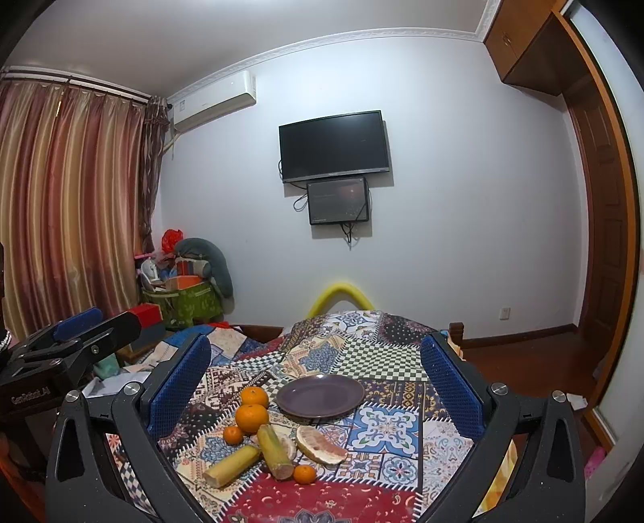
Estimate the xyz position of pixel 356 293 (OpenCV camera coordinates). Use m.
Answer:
(0.286, 0.177, 1.675)

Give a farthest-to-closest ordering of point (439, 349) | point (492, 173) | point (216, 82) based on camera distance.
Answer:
point (216, 82) → point (492, 173) → point (439, 349)

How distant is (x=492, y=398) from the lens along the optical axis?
0.059 metres

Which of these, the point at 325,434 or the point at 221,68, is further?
the point at 221,68

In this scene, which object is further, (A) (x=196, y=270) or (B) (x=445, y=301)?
(A) (x=196, y=270)

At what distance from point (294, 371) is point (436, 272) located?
1.282 metres

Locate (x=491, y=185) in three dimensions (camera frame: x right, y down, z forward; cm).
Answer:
(119.3, -54.9, 130.5)

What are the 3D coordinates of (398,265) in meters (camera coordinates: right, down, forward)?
(0.558, -0.009, 1.587)

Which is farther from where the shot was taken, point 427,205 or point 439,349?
point 427,205

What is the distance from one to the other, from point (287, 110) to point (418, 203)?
1163 mm

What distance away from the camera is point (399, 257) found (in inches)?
62.04

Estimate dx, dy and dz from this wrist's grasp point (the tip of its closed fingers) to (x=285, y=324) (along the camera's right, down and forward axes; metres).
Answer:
(-0.219, 0.404, 1.746)

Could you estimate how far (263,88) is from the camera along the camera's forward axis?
1603 mm

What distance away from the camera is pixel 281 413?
0.454 metres

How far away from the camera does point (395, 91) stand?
136.2cm

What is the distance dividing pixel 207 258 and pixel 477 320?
6.800 feet

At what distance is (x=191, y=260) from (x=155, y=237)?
0.608 meters

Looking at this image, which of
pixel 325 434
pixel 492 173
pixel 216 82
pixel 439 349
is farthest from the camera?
pixel 216 82

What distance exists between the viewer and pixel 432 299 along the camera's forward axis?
1.560 m

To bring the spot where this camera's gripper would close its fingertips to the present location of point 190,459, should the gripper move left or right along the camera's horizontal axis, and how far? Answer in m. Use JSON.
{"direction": "left", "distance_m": 0.208}

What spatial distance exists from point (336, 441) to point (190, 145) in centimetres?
237.3

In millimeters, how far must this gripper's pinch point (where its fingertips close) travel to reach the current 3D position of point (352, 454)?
336

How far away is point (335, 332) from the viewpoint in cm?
78.1

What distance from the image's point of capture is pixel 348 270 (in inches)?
66.27

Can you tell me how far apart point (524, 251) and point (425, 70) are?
1.494m

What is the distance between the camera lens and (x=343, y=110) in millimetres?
1488

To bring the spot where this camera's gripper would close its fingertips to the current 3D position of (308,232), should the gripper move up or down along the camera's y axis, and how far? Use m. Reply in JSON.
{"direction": "up", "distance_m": 0.273}
